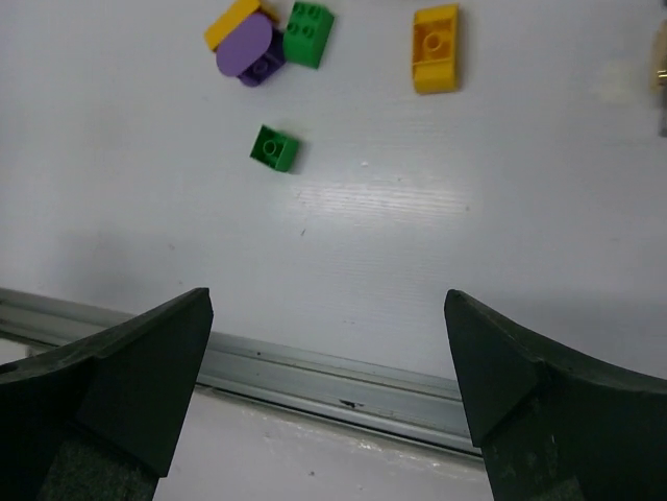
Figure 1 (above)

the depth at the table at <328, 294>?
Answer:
14.4 inches
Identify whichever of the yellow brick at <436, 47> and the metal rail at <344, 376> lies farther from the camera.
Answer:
the metal rail
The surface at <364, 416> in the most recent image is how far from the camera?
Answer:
14.3 inches
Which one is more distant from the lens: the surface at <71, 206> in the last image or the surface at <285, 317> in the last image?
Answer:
the surface at <71, 206> in the last image
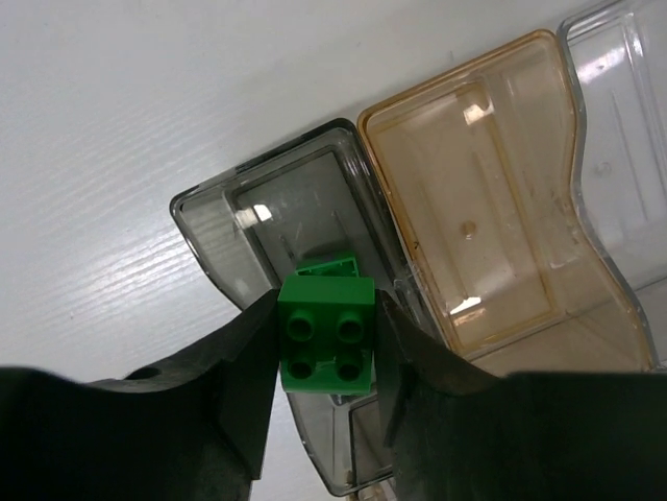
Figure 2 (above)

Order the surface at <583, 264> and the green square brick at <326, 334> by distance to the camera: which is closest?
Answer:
the green square brick at <326, 334>
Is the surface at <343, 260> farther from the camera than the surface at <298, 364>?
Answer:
yes
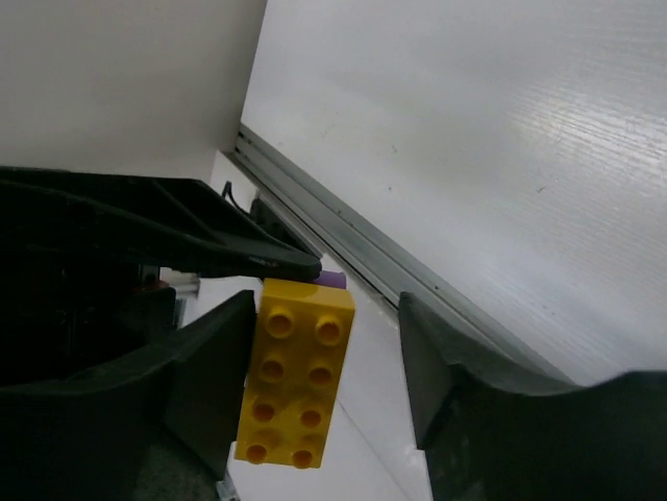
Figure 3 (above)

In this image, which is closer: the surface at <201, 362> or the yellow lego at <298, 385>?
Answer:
the surface at <201, 362>
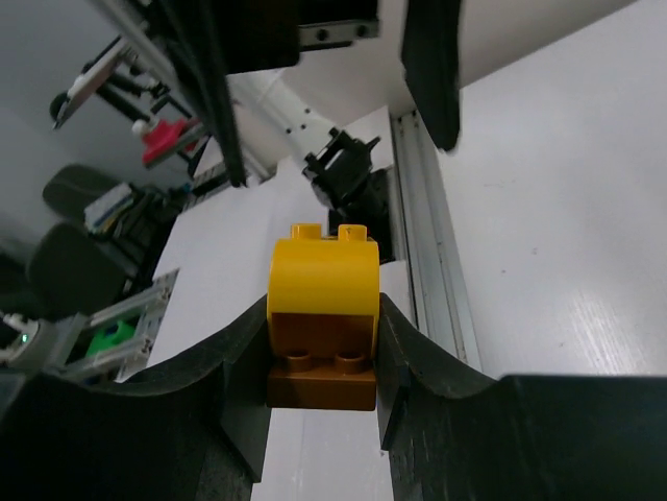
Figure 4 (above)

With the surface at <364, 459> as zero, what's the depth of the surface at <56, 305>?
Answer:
51.1 inches
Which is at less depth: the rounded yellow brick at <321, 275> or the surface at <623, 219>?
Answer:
the rounded yellow brick at <321, 275>
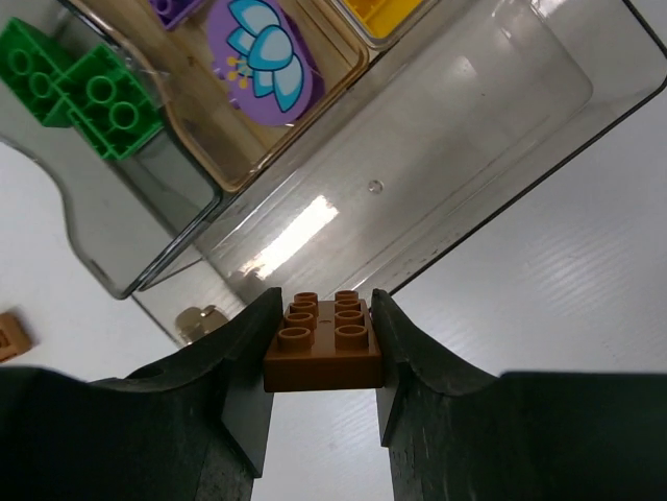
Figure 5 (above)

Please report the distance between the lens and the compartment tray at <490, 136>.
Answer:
8.2 inches
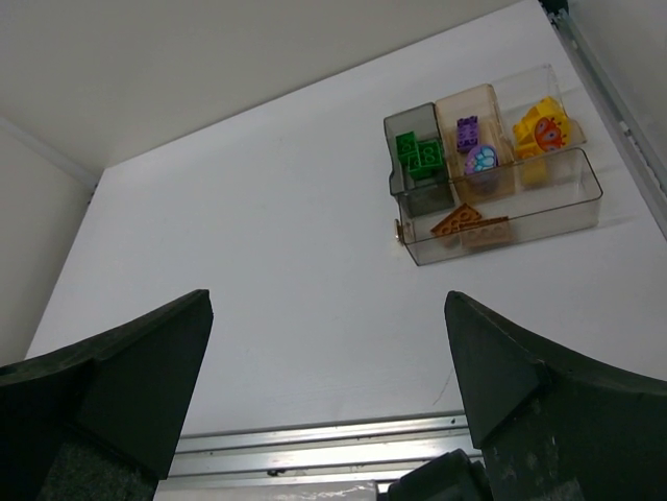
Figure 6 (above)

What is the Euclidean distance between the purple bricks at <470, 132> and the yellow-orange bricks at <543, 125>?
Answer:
4.5 inches
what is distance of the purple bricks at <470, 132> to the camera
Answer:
23.8 inches
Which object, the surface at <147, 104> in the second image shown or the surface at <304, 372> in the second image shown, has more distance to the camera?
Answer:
the surface at <147, 104> in the second image shown
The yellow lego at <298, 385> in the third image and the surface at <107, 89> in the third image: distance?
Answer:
27.2 inches
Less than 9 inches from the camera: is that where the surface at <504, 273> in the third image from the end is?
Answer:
no
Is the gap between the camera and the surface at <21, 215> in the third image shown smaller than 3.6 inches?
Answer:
no
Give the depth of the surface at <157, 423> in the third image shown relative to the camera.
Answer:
2.8 inches
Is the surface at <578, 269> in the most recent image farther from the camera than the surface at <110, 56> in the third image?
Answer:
no
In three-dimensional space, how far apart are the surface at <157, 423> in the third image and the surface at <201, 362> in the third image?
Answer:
0.8 inches
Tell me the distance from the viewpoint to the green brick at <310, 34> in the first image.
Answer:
13.4 inches
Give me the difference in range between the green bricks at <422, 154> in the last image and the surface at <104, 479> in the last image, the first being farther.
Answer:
20.3 inches
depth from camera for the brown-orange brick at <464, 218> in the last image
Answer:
21.9 inches
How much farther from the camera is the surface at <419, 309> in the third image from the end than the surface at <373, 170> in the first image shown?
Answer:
5.9 inches
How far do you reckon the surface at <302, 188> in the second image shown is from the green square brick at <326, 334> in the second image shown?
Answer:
4.3 inches
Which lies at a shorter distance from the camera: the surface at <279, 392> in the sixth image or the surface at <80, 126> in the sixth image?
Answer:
the surface at <279, 392> in the sixth image
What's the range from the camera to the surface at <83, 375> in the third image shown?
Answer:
2.9 inches
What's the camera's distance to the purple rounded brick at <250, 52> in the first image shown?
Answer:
13.9 inches
